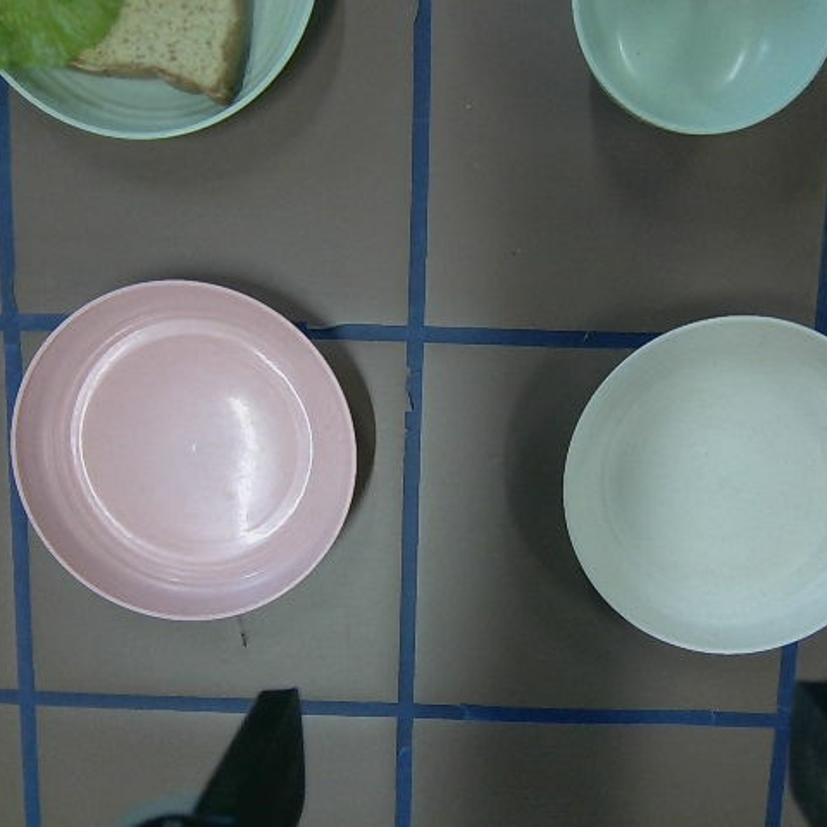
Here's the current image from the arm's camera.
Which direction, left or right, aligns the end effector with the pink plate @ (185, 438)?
Left.

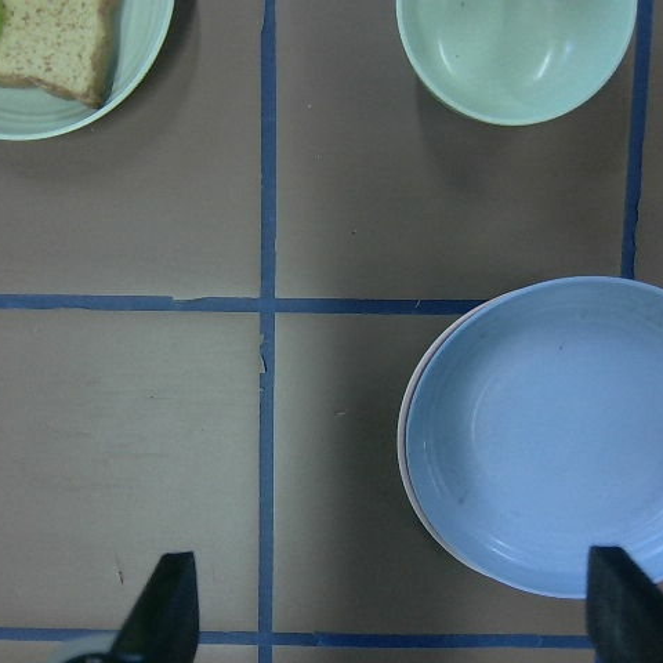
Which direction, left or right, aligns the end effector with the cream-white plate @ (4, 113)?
Left.

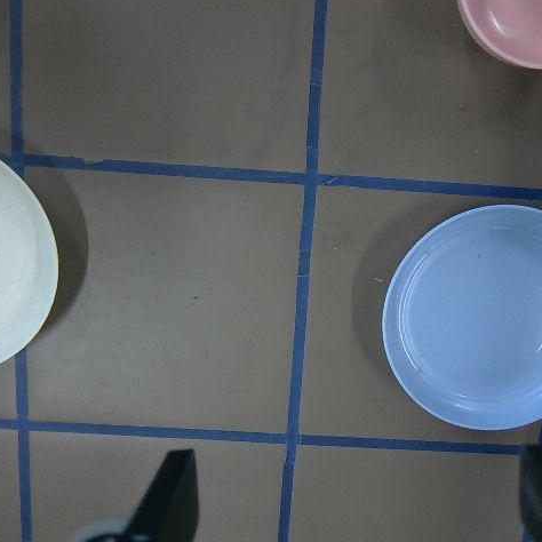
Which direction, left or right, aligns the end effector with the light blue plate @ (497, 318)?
Right.

